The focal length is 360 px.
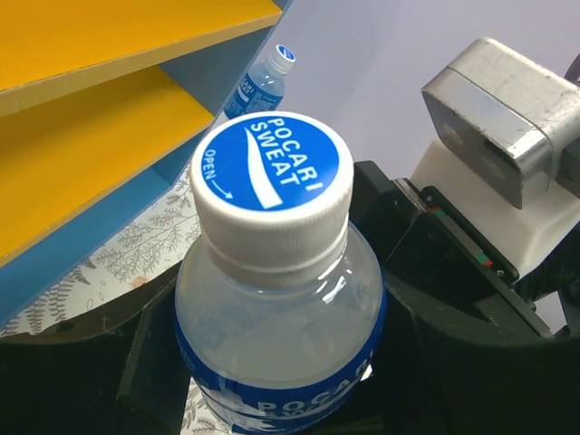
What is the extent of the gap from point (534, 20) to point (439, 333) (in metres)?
0.524

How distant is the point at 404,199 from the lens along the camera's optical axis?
15.6cm

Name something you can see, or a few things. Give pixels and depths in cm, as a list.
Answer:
- plastic bottle (272, 299): 7.7 cm

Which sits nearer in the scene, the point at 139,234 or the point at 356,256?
the point at 356,256

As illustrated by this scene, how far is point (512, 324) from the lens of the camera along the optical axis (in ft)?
0.374

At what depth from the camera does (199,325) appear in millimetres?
87

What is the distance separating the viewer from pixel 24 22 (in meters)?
0.135

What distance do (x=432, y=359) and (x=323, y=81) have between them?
58.7cm

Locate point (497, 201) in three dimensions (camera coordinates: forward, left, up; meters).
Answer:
(0.133, -0.081, 0.007)

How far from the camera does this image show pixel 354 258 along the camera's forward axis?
9.1 cm

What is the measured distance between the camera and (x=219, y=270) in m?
0.078

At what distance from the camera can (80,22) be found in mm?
153

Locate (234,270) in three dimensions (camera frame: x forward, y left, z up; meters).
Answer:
(0.073, 0.010, -0.010)

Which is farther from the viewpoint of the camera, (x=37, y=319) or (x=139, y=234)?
(x=139, y=234)

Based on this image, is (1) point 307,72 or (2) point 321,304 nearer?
(2) point 321,304

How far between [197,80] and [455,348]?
14.92 inches

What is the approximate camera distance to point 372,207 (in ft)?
0.535
